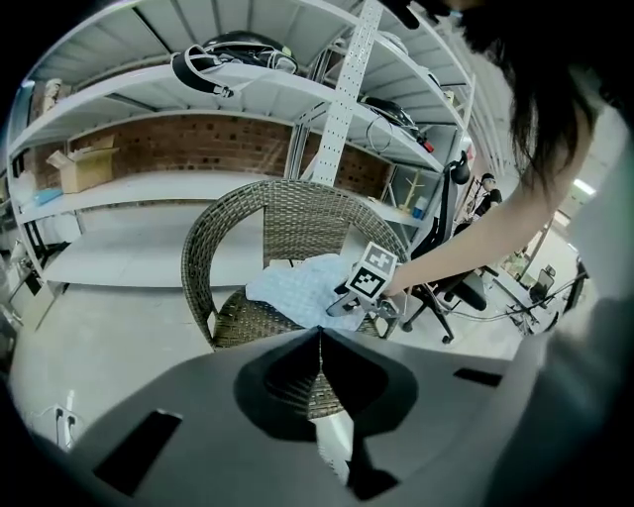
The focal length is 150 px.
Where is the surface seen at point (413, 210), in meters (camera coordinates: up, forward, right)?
(0.348, 1.009, 0.759)

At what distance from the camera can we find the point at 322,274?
44.2 centimetres

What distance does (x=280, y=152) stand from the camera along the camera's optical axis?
96.6 cm

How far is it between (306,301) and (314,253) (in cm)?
19.5

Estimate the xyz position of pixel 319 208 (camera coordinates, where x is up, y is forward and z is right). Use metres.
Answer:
(0.151, 0.467, 0.012)

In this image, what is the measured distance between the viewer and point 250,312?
1.122ft

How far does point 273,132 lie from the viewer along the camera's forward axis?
86.0cm

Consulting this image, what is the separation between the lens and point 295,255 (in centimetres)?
50.1

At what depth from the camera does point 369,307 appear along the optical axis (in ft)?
0.97

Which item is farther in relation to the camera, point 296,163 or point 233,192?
point 296,163

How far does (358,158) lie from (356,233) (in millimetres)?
760

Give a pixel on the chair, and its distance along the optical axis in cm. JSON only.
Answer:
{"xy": [201, 249], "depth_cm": 27.0}

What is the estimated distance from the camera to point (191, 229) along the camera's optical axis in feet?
0.83

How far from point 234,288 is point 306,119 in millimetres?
1095

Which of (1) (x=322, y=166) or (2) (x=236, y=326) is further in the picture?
(1) (x=322, y=166)

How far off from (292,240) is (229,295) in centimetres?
58.6

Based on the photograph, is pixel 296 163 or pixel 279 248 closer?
pixel 279 248

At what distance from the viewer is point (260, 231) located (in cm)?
109.5
